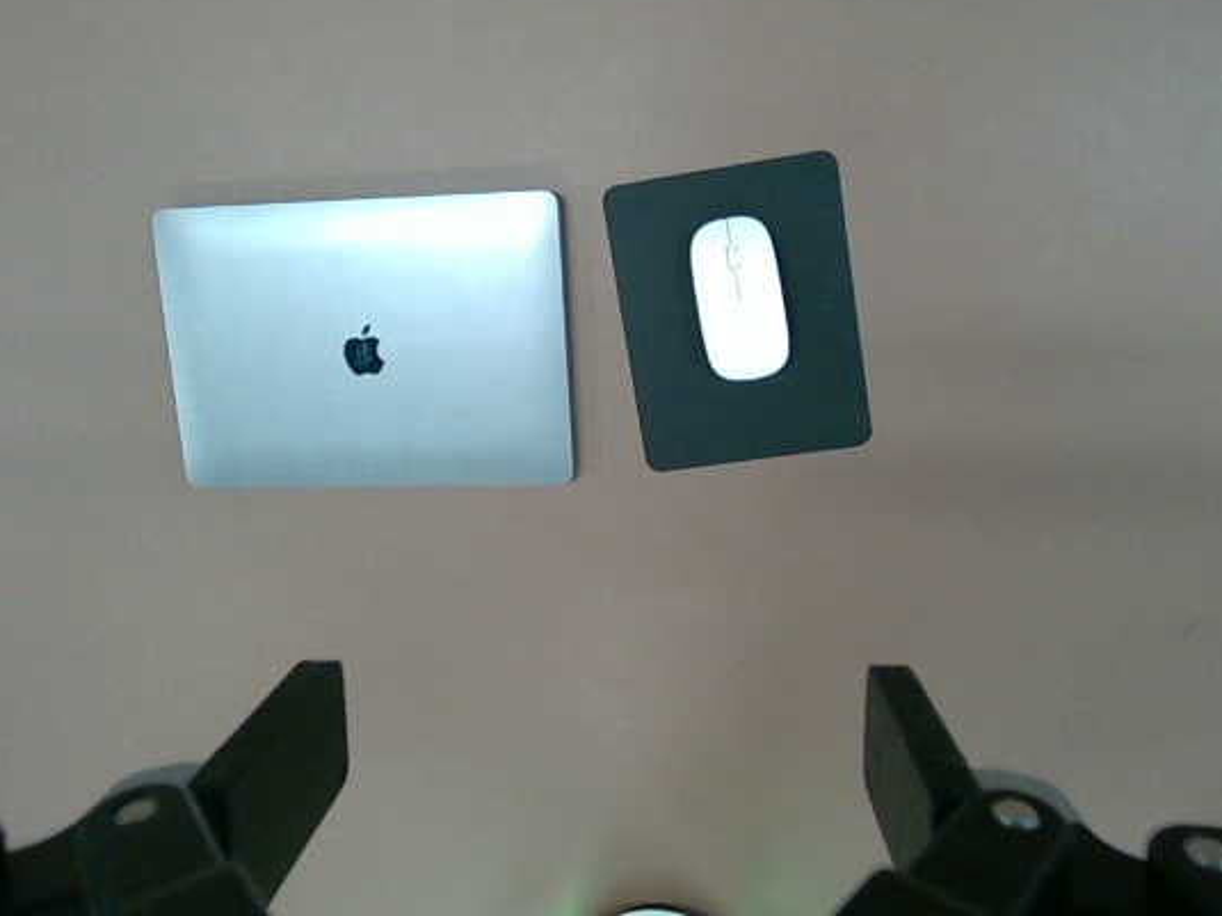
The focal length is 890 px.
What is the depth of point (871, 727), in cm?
15.2
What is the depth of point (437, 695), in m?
0.70
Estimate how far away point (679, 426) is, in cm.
64.7
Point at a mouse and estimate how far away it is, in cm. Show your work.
Position in the image: (732, 252)
Endpoints: (726, 219), (753, 381)
Span in pixels = √((753 − 726)² + (381 − 219)²) = 164 px
True span ≈ 11.3 cm
Distance from the camera = focal length × true span / span in pixels = 890 × 11.3 / 164 = 61.3 cm
